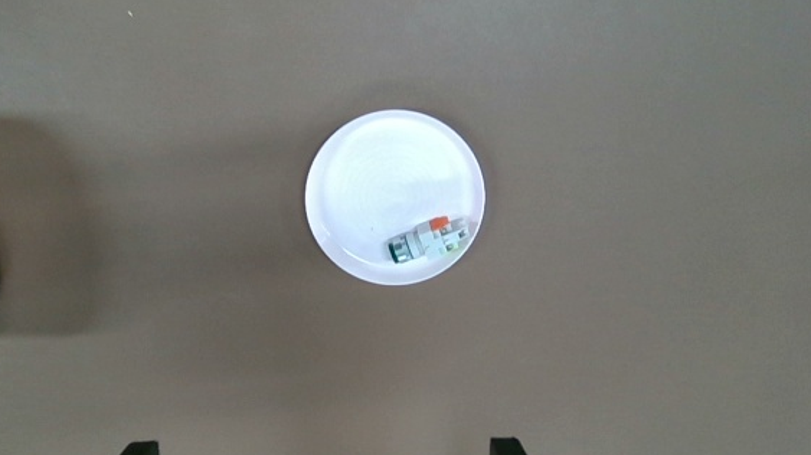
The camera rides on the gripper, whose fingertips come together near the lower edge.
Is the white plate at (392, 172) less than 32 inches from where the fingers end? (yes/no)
yes
